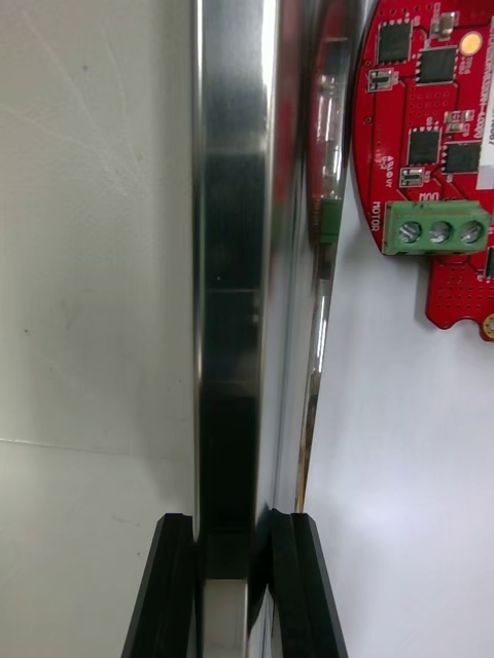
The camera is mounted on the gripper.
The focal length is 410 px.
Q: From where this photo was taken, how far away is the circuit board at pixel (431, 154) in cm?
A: 7.5 centimetres
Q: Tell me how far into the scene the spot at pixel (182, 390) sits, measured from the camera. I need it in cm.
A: 9.8 centimetres
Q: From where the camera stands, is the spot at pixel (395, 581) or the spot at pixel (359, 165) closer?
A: the spot at pixel (359, 165)
